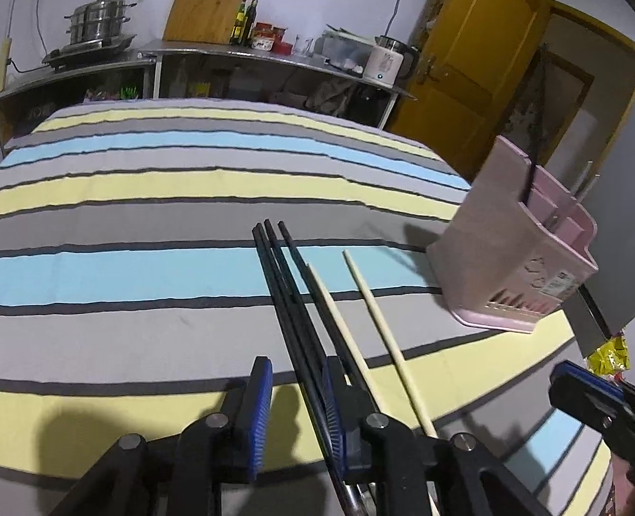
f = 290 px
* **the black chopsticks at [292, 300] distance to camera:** 0.185 m
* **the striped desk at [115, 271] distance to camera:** 0.154 m
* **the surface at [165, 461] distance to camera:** 0.056 m
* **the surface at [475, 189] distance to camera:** 0.227 m
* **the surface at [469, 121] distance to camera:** 1.501 m
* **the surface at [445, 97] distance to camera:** 1.318 m
